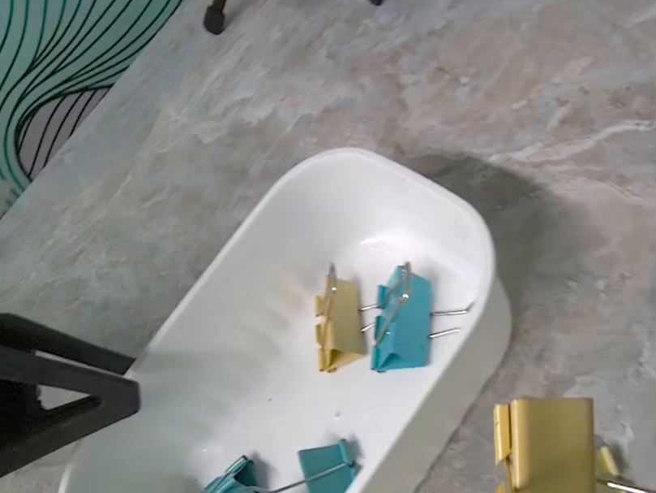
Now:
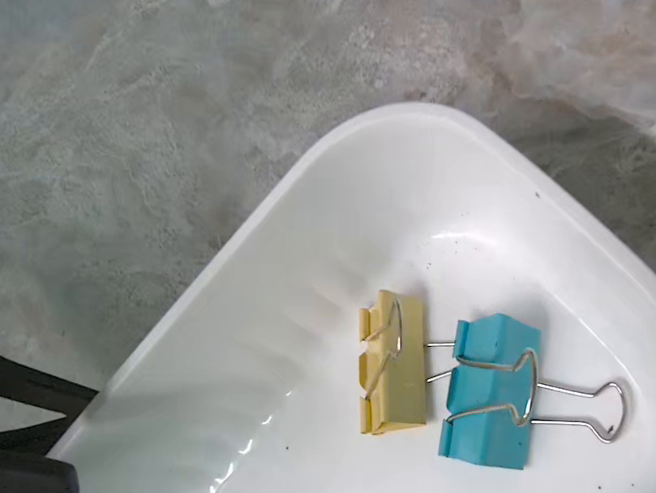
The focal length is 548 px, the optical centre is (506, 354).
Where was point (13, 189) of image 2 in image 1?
[57, 290]
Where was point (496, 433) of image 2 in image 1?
[403, 337]
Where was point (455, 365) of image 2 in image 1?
[378, 313]
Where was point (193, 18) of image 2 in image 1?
[191, 154]
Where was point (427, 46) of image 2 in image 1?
[352, 140]
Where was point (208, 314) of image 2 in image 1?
[213, 297]
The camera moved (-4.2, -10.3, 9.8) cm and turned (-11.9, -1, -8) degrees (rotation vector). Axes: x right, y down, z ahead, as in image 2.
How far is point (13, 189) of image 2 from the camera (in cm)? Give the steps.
Match in image 1: (57, 290)
Lens distortion: small, but non-square pixels can throw off triangulation
Depth: about 36.2 cm
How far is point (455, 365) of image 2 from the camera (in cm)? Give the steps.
Match in image 1: (378, 313)
Lens distortion: small
Without the rotation = (378, 313) rotated by (11.9, 1, 8) degrees = (398, 178)
Disparity in y = 178 - 365 = -187 px
Pixels from centre = 178 - 354 = -176 px
Depth = (focal length * move down - pixels from centre * move ahead) / disparity = (548 * (-10.3) - (-176) * 9.8) / (-187) = (-5644.4 - (-1724.8)) / (-187) = -3919.6 / (-187) = 21.0 cm
